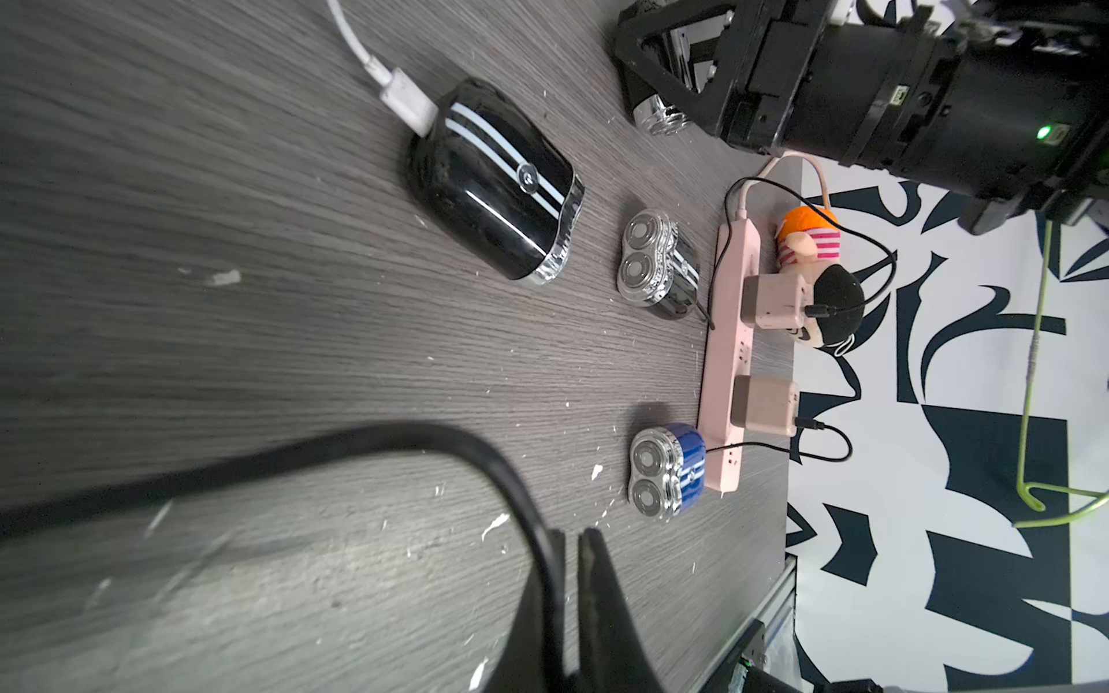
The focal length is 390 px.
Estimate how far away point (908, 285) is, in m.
0.59
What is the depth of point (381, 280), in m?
0.14
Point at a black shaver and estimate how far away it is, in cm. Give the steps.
Position in the image: (494, 181)
Endpoints: (435, 121), (568, 254)
Apparent span = √((568 − 435)² + (254 − 121)²) = 188 px
Real span ≈ 6.4 cm
Depth = focal length × real span / apparent span = 390 × 6.4 / 188 = 13.3 cm
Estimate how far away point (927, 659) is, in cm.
53.0
